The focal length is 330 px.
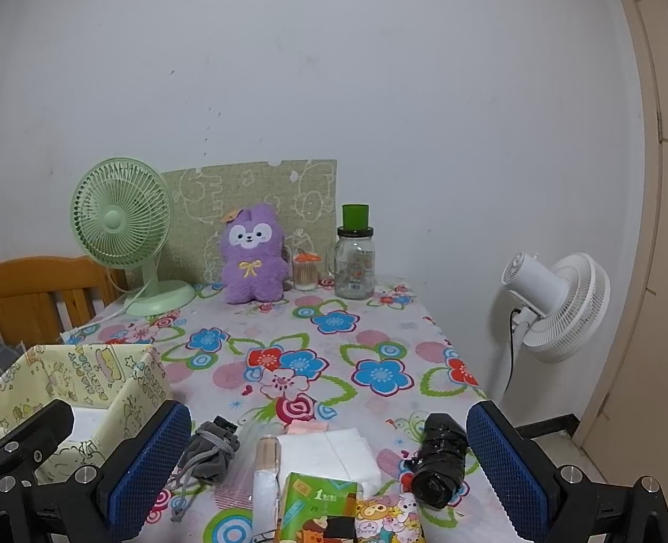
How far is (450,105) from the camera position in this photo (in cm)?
69.5

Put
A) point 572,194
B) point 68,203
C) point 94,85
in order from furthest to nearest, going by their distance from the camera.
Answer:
point 572,194 > point 68,203 > point 94,85

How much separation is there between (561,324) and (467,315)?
291mm

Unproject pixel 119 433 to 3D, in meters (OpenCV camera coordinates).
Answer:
(-0.169, 0.122, 0.195)

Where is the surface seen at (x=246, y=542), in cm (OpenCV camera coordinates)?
(-6.9, 20.8, 18.5)

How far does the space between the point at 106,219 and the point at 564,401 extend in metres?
1.56

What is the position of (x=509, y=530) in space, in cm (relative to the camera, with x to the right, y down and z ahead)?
(14.9, 20.7, 17.9)

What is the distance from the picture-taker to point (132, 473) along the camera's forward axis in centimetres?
6.0

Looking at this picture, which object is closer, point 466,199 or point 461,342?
point 466,199

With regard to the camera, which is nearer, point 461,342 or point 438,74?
point 438,74

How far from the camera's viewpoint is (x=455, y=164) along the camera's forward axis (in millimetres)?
739

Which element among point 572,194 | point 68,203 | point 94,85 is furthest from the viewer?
point 572,194

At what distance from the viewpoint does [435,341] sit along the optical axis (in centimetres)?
49.6

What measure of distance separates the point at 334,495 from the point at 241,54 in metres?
0.83

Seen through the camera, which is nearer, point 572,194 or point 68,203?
point 68,203

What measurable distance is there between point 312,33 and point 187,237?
0.58 m

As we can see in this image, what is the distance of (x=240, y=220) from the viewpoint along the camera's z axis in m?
0.69

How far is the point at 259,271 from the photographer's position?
64.4cm

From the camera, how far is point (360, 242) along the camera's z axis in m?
0.64

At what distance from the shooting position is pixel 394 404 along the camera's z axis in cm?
35.5

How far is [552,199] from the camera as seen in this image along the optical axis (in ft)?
2.54

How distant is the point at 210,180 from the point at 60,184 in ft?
1.54

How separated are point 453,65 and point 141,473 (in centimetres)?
89.7
